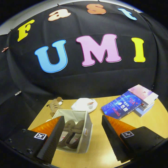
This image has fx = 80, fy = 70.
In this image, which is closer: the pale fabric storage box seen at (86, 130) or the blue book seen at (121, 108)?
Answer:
pale fabric storage box
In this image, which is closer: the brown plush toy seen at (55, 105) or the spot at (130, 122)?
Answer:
spot at (130, 122)
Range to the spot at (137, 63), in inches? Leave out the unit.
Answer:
23.5
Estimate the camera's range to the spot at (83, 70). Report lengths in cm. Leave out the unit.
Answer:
67.1
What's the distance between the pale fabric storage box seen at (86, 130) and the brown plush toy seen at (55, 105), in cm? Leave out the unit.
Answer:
46.2
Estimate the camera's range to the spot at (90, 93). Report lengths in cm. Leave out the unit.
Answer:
77.9
